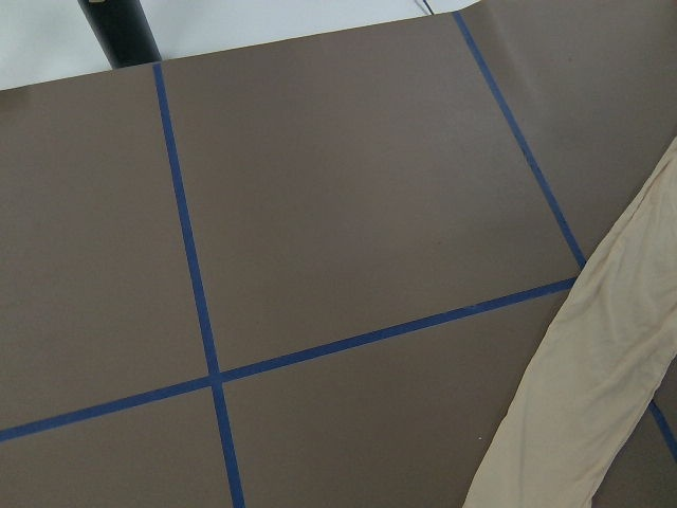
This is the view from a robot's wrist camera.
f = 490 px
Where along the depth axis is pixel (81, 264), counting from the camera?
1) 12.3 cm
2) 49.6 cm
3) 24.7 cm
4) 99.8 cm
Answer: 2
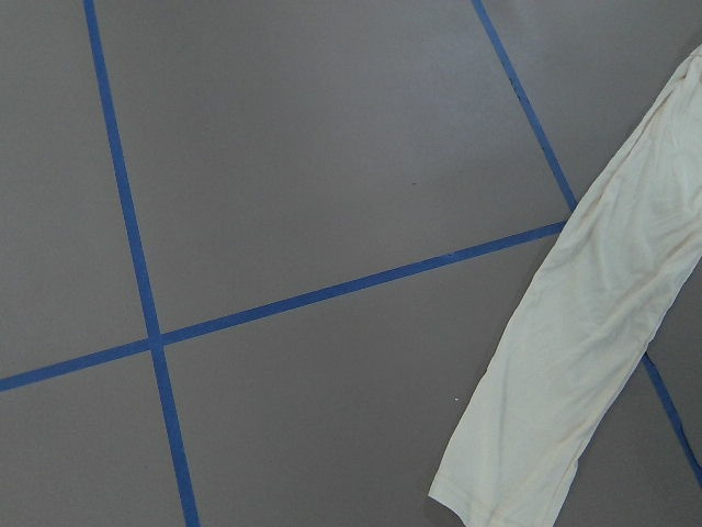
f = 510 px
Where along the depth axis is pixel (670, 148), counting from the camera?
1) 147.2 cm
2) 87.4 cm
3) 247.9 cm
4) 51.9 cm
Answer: 4
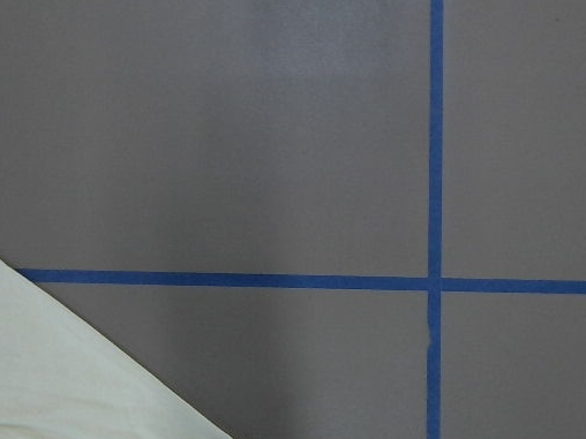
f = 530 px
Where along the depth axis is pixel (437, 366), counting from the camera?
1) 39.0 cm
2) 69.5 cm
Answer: 1
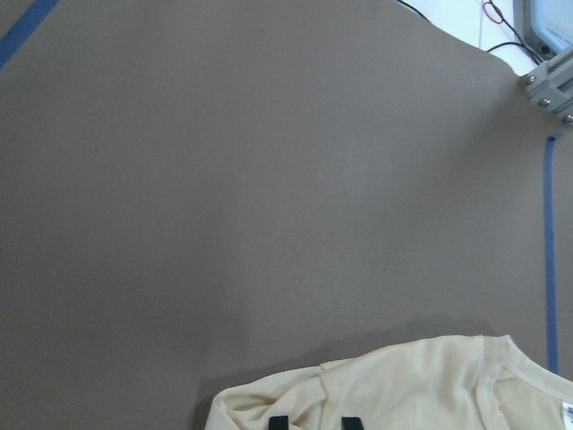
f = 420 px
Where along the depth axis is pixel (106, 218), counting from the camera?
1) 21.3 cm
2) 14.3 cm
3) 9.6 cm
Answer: 1
